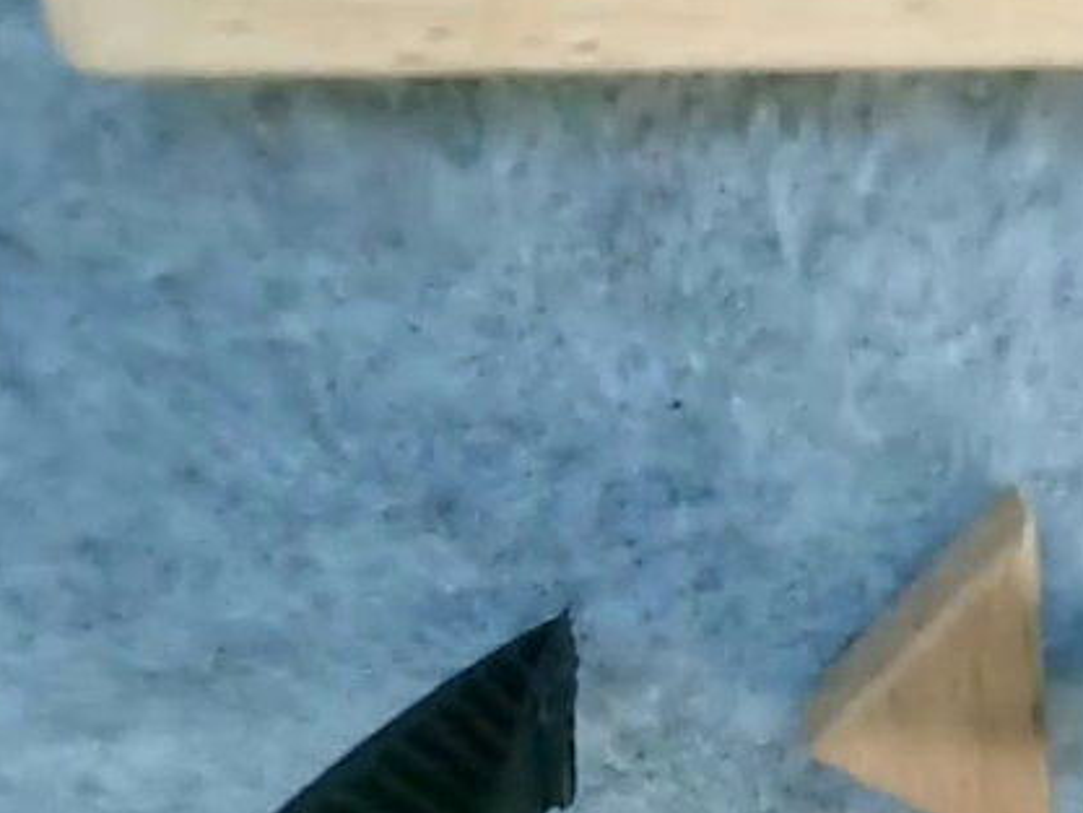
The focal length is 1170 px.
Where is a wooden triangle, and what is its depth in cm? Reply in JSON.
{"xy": [928, 707], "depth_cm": 11.3}
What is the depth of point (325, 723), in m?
0.12
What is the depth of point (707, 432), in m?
0.11
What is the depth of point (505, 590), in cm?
11.5
